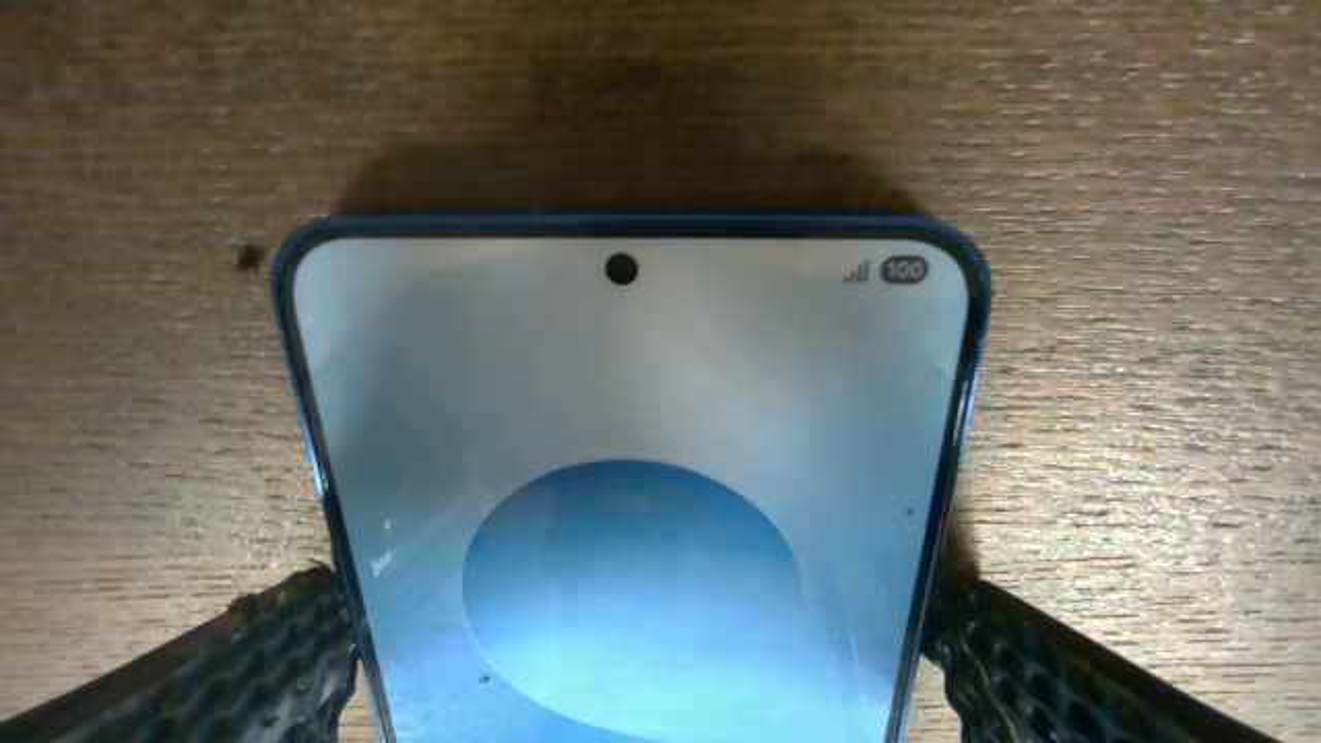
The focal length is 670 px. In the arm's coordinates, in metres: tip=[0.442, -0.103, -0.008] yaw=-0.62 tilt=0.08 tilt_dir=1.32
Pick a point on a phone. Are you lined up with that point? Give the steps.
Phone: pixel (634, 405)
Going straight down, the gripper lands at: (654, 609)
Offset right in the image ~ -0.002 m
Offset up in the image ~ 0.034 m
Image right, in the arm's axes = (cos(yaw), sin(yaw)) = (cos(-0.62), sin(-0.62)) = (0.814, -0.581)
Image up, in the arm's axes = (-sin(yaw), cos(yaw)) = (0.581, 0.814)
Move = offset right * image right + offset up * image up = -0.002 * (0.814, -0.581) + 0.034 * (0.581, 0.814) = (0.018, 0.029) m
New position = tip + move = (0.442, -0.103) + (0.018, 0.029) = (0.460, -0.074) m
Length of the move = sqrt(0.018**2 + 0.029**2) = 0.034 m
Lined up (within 0.02 m)? 0.034 >= 0.02, so no
